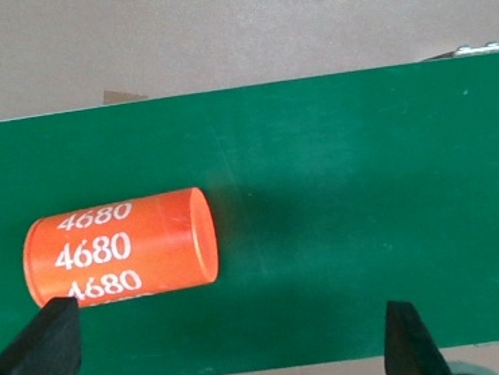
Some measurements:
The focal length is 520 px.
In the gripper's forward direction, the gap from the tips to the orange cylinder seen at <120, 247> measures 7.1 centimetres.
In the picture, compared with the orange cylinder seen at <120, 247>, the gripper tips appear lower.
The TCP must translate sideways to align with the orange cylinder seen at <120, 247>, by 5.7 centimetres to the left.
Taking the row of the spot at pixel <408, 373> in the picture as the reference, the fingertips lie above it.
